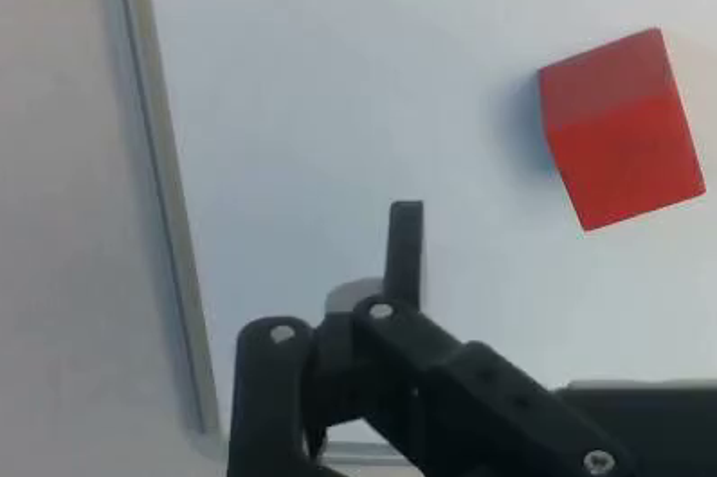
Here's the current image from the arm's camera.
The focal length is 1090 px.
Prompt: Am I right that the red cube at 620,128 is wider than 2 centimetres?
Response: Yes.

